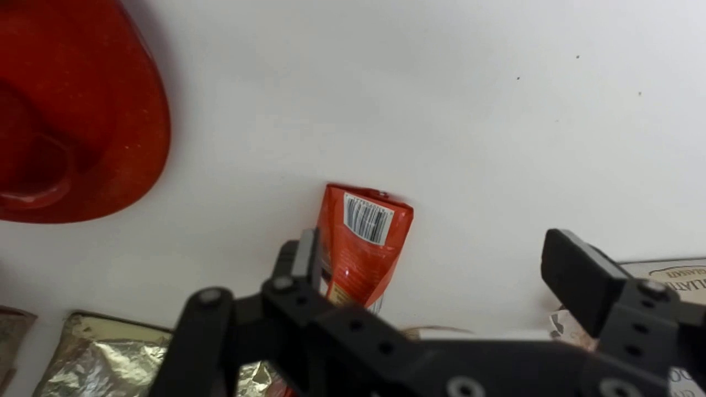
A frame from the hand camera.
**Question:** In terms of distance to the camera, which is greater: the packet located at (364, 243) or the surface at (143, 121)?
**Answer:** packet located at (364, 243)

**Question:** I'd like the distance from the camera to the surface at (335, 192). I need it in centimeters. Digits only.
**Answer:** 29.9

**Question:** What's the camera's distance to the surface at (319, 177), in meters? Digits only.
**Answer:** 0.305

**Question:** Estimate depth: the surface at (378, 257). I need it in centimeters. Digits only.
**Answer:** 28.8

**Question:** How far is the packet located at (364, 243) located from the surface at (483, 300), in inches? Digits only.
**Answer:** 8.2

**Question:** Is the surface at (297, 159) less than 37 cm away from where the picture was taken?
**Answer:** yep

